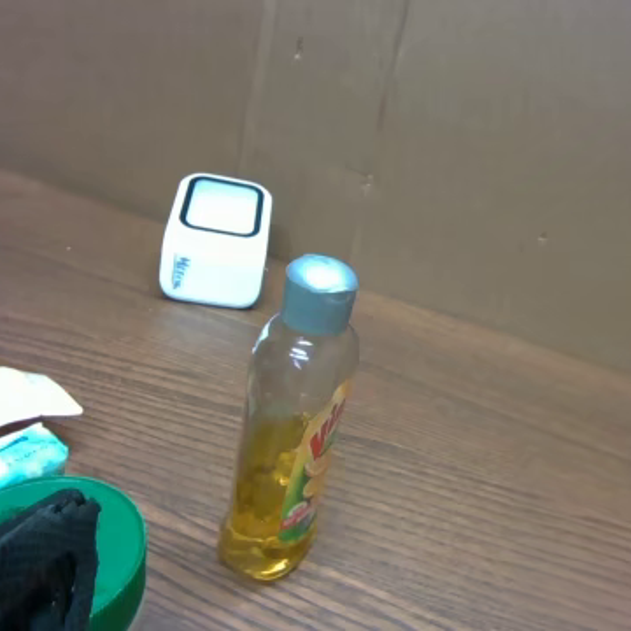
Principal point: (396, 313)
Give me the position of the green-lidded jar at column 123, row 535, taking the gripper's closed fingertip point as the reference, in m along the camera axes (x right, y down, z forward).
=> (-0.094, 0.042, 0.099)
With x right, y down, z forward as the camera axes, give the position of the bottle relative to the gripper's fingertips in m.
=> (-0.038, -0.019, 0.144)
